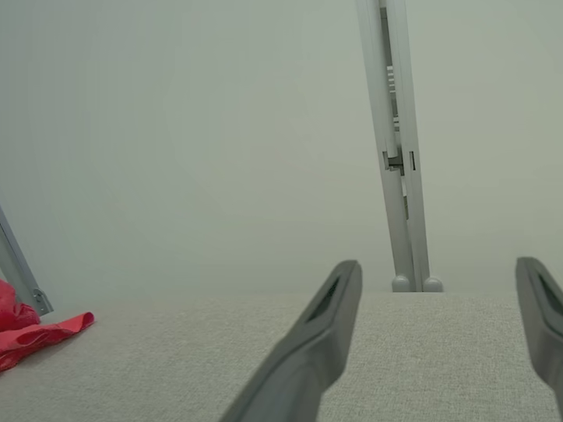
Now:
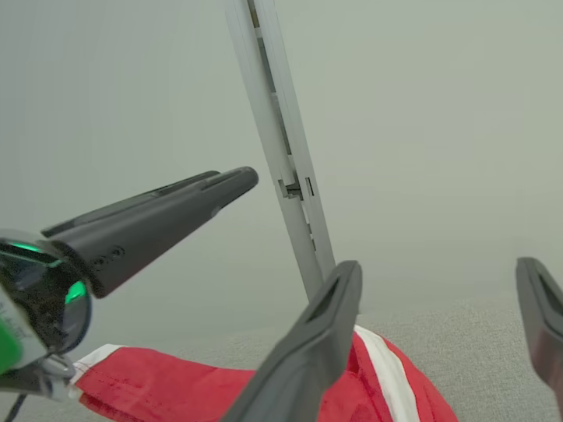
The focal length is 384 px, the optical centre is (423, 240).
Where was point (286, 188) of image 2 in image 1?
[388, 161]
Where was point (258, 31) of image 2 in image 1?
[382, 1]
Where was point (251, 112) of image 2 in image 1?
[366, 83]
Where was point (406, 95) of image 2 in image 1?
[522, 74]
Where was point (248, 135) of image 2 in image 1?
[361, 106]
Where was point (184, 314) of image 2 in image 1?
[282, 270]
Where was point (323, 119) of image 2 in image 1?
[434, 94]
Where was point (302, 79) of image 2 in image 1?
[419, 52]
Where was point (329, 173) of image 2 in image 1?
[432, 149]
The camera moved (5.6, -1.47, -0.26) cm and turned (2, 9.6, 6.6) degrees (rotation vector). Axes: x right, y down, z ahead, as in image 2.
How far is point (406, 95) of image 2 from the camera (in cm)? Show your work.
In image 1: (522, 74)
Lens distortion: small
With the camera's turn undone = (522, 74) rotated by (-2, -9.6, -6.6) degrees = (437, 87)
Parallax in x = 437 - 406 = 31 px
Pixels from centre = 437 - 423 = 14 px
Depth = (focal length * move right - pixels from centre * move ahead) / parallax = (384 * 5.6 - 14 * (-0.26)) / 31 = (2150.4 - (-3.64)) / 31 = 2154.04 / 31 = 69.5 cm
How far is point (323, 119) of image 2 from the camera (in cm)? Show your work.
In image 1: (434, 94)
Lens distortion: small
With the camera's turn undone = (434, 94) rotated by (-2, -9.6, -6.6) degrees = (354, 111)
Parallax in x = 354 - 323 = 31 px
Pixels from centre = 354 - 423 = -69 px
Depth = (focal length * move right - pixels from centre * move ahead) / parallax = (384 * 5.6 - (-69) * (-0.26)) / 31 = (2150.4 - 17.94) / 31 = 2132.46 / 31 = 68.8 cm
